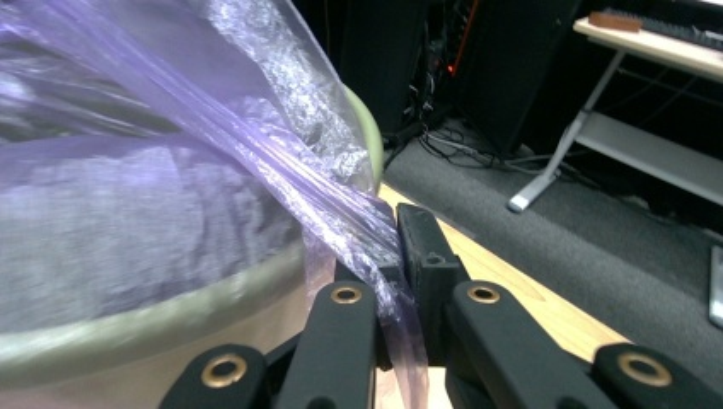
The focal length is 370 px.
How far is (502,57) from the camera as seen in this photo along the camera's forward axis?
165.0 centimetres

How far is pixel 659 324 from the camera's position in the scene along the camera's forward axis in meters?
1.247

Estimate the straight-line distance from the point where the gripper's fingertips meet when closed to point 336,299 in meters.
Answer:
0.043

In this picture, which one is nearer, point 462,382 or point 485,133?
point 462,382

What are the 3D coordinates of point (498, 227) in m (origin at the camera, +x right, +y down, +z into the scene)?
(0.562, 0.093, 1.508)

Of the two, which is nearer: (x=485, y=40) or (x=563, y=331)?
(x=563, y=331)

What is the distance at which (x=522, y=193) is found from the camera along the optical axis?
1665 mm

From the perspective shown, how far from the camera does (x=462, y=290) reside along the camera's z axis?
72 mm

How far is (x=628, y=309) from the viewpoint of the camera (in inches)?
50.32

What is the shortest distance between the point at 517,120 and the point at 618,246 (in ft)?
2.205

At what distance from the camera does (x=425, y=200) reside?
1569mm

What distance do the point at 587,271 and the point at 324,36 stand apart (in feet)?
4.452

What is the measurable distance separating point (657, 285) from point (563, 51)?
95.7cm

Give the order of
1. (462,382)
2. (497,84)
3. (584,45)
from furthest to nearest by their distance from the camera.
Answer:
(497,84) > (584,45) > (462,382)

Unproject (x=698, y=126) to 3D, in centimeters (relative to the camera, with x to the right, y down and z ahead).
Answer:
(139.6, -32.2, 152.4)

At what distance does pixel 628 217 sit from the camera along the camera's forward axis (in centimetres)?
171.5

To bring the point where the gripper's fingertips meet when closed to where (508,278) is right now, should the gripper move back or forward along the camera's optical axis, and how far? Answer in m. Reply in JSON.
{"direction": "forward", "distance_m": 0.276}

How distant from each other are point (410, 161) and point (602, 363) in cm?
175.4

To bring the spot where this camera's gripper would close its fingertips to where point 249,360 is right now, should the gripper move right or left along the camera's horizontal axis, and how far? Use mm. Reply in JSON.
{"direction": "left", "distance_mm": 26}

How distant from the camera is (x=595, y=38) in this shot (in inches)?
45.62

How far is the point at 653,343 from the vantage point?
1.186 metres

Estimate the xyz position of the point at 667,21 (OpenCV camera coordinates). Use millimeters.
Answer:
(1101, -658, 1323)

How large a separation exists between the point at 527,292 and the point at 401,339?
34.3 centimetres

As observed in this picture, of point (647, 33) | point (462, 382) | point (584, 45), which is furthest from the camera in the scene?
point (584, 45)

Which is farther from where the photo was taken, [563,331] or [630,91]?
[630,91]

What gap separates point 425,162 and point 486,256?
1421mm

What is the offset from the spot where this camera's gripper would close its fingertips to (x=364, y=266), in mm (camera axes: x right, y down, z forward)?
(-8, 8, -25)
